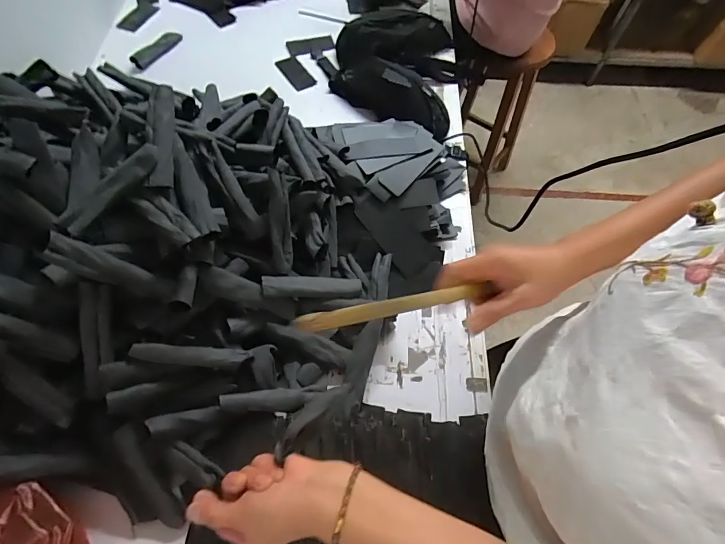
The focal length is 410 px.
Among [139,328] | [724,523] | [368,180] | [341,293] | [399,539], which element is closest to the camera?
[724,523]

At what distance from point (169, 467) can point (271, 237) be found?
34.1 centimetres

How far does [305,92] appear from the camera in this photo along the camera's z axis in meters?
0.94

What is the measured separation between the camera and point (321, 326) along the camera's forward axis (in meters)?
0.29

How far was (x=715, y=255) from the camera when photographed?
0.744 feet

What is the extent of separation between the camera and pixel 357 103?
0.92 m

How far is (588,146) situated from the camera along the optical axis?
1.99 metres

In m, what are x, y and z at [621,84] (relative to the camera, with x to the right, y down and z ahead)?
(1.357, -0.980, 2.150)

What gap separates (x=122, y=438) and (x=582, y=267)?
57.9cm

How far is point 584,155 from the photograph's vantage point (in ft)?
6.41

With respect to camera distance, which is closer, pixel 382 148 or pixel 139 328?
pixel 139 328

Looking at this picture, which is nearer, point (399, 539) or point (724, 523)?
point (724, 523)

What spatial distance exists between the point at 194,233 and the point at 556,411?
1.432ft

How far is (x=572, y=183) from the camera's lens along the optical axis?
1.80 m

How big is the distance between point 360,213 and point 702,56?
91.03 inches

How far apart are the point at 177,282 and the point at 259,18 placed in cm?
85.1

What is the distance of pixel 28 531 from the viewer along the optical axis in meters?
0.45

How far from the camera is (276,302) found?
60.6cm

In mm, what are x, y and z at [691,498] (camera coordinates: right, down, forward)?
(147, 101, 184)

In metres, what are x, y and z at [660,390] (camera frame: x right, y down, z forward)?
(0.157, 0.062, 0.216)

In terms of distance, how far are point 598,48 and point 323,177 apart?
2017 mm

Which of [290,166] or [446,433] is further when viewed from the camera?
[290,166]

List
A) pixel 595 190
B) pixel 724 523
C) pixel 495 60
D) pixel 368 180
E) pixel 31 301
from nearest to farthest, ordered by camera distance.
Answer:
1. pixel 724 523
2. pixel 31 301
3. pixel 368 180
4. pixel 495 60
5. pixel 595 190
